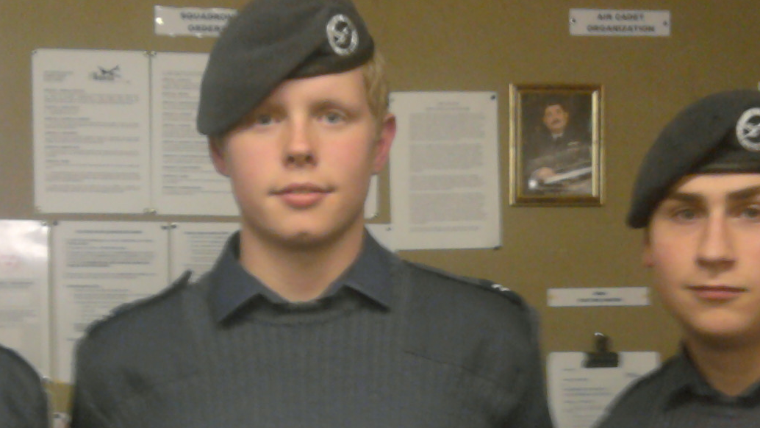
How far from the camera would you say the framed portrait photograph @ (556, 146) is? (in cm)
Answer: 212.9 centimeters
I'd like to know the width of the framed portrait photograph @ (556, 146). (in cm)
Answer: 15.5 centimeters
